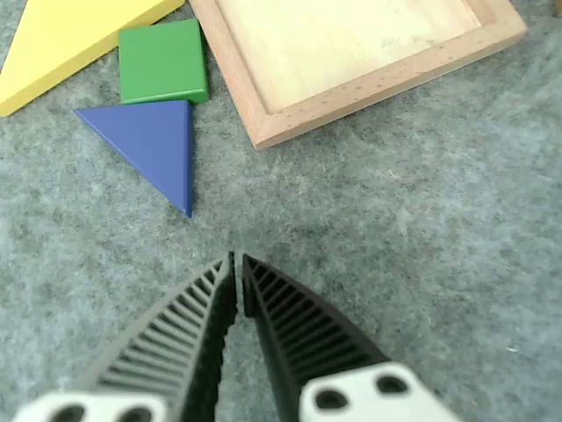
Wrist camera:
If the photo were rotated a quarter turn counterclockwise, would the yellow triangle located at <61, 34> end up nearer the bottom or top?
bottom
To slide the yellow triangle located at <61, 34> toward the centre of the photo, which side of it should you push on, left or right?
left
